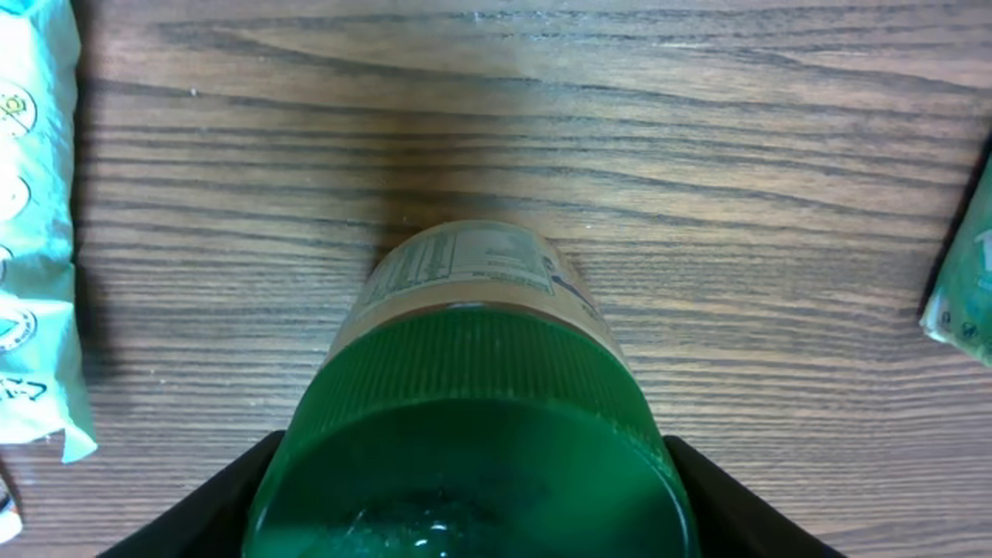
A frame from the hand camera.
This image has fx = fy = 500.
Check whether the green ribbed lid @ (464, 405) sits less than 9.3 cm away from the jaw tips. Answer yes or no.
yes
